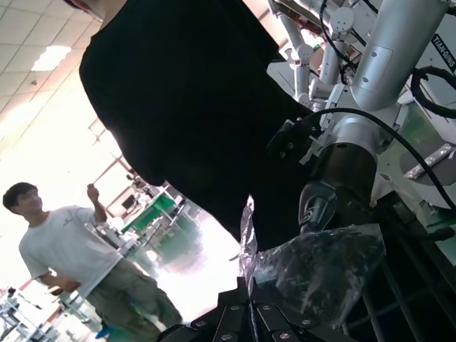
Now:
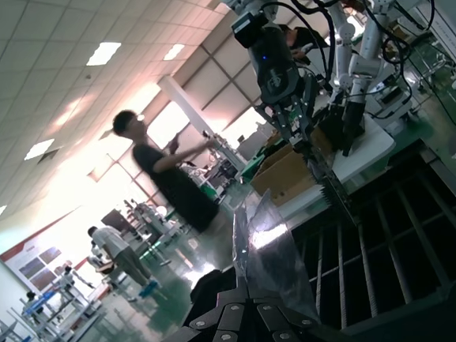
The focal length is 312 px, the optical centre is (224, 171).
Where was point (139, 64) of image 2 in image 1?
hidden
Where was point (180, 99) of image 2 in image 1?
hidden
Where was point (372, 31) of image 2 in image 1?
[331, 57]
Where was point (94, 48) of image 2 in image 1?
[40, 52]
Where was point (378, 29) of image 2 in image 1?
[336, 55]
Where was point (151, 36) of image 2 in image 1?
hidden
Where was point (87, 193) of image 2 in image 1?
hidden
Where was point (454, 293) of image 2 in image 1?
out of view
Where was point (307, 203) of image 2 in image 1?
hidden
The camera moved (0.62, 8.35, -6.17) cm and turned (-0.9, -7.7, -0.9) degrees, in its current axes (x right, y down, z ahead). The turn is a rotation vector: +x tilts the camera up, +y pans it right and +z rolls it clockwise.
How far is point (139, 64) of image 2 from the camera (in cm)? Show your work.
Match in image 1: hidden, so can't triangulate
Estimated depth ≈ 650.6 cm
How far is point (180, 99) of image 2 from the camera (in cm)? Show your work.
Match in image 1: hidden, so can't triangulate
Estimated depth ≈ 788.6 cm
